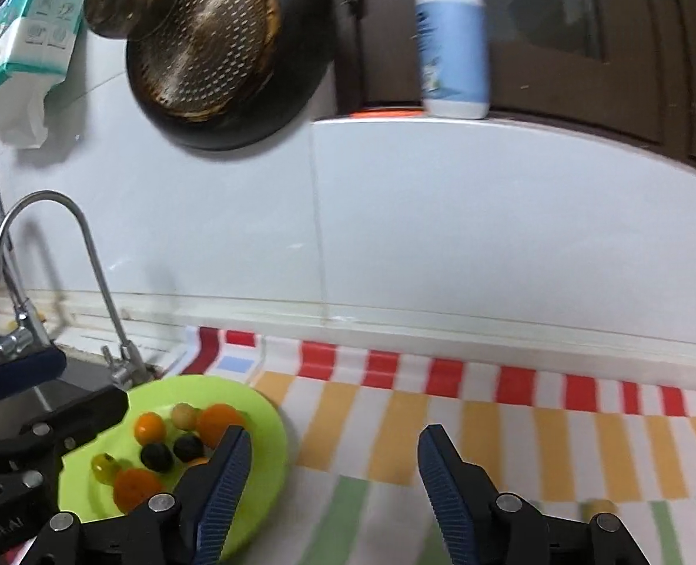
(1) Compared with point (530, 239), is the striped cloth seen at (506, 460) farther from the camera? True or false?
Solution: False.
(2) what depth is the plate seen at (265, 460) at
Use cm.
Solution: 24.7 cm.
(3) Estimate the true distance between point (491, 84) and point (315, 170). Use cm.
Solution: 19.9 cm.
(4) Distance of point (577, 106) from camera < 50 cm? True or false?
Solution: True.
